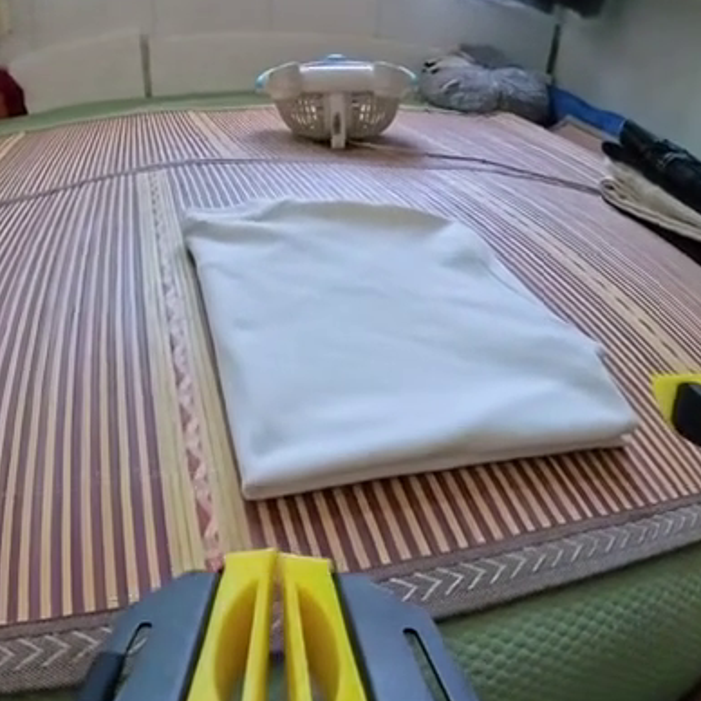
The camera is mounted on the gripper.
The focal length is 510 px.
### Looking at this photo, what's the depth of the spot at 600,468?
32.6 cm

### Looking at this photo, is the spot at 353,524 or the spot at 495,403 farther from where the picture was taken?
the spot at 495,403

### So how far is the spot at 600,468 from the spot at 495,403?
8.8 cm

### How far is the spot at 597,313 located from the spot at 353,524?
38.1 cm

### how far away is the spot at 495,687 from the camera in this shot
21.6 cm

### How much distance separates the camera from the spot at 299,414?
30.5 cm

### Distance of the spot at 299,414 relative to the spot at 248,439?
3.6 cm

